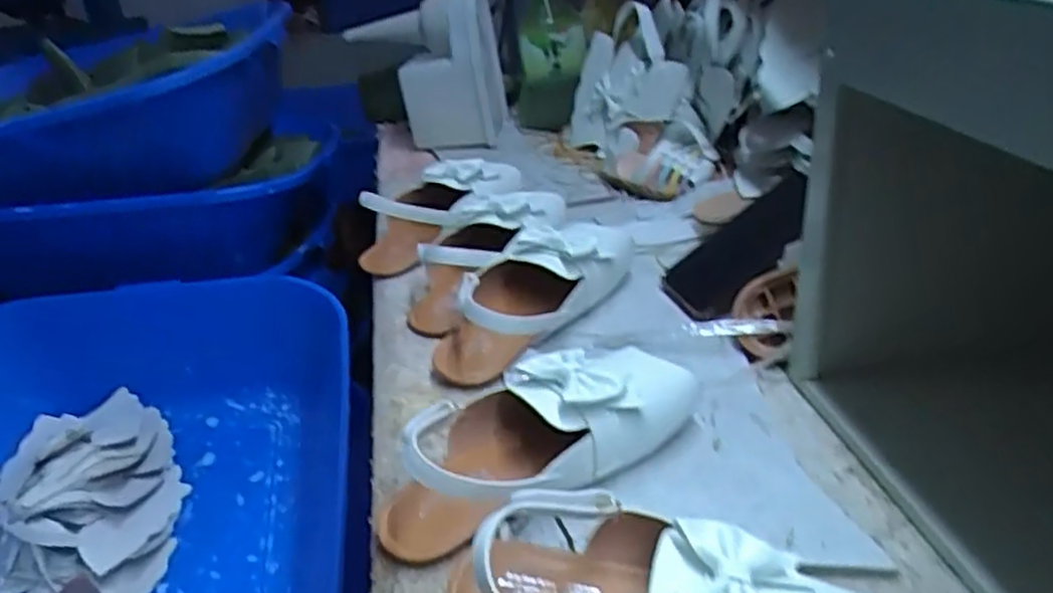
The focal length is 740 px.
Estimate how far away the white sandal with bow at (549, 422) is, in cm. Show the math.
Edge pixels: (376, 534), (699, 382)
Actual size ≈ 21.8 cm
Size in the image = √((699 − 376)² + (534 − 382)²) = 357 px
Distance = focal length × actual size ÷ size in the image = 740 × 21.8 ÷ 357 = 45.2 cm
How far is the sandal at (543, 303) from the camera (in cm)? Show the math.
Edge pixels: (432, 370), (624, 231)
Actual size ≈ 19.5 cm
Size in the image = √((624 − 432)² + (370 − 231)²) = 237 px
Distance = focal length × actual size ÷ size in the image = 740 × 19.5 ÷ 237 = 60.9 cm
